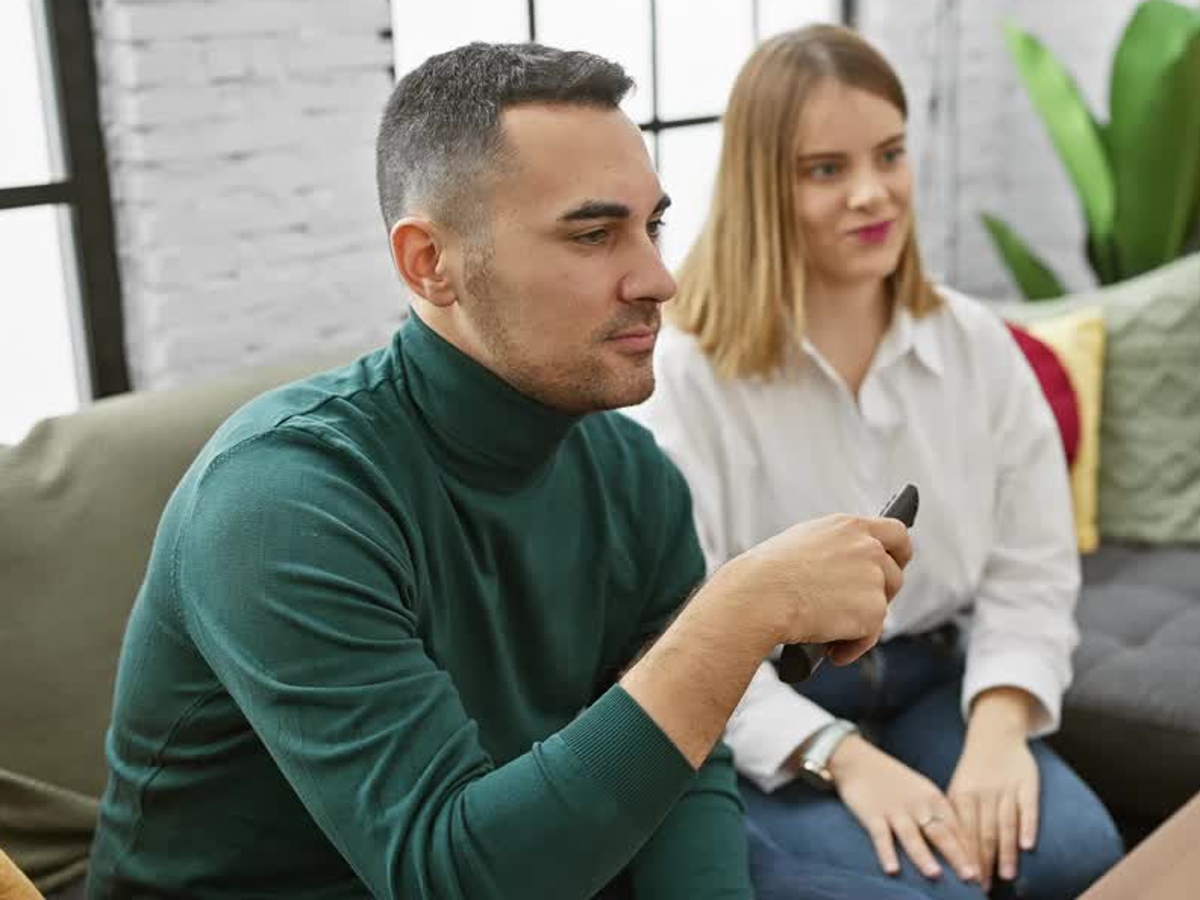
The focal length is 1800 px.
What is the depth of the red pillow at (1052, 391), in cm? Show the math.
Opposite edges: (1012, 322), (1074, 465)
Actual span ~ 23.4 cm
Span in the image = sqrt((1074 - 1012)**2 + (465 - 322)**2) = 156 px
Depth = focal length * actual span / span in the image = 1800 * 23.4 / 156 = 270.0 cm
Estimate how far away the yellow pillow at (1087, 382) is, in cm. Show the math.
Opposite edges: (1043, 318), (1097, 549)
Actual span ~ 36.9 cm
Span in the image = sqrt((1097 - 1043)**2 + (549 - 318)**2) = 237 px
Depth = focal length * actual span / span in the image = 1800 * 36.9 / 237 = 280.3 cm
